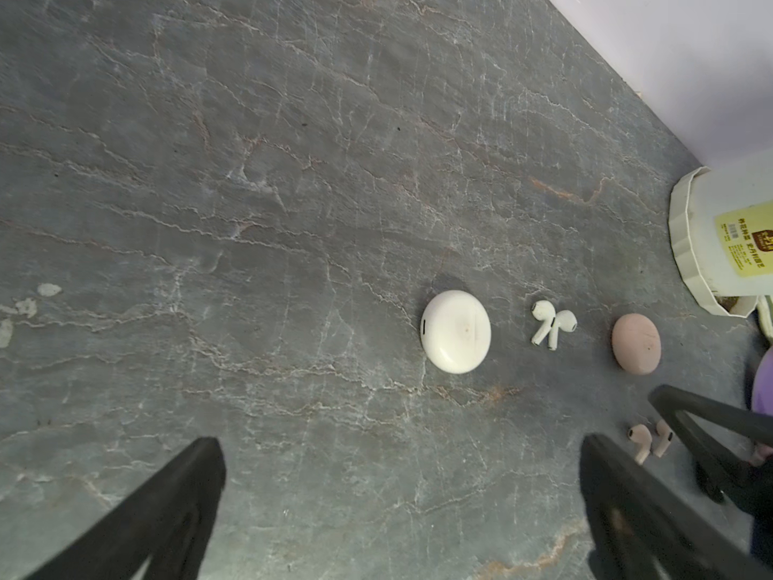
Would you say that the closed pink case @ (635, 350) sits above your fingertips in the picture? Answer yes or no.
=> Yes.
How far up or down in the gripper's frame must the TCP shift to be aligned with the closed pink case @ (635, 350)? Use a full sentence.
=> In the tool frame, the vertical correction needed to align with the closed pink case @ (635, 350) is 11.9 centimetres down.
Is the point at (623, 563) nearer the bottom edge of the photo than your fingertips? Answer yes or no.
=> Yes.
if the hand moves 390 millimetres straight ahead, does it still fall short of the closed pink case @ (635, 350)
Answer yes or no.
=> No
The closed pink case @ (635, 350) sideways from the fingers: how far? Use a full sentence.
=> Taken left-right from the claw, the closed pink case @ (635, 350) is located 21.1 centimetres right.
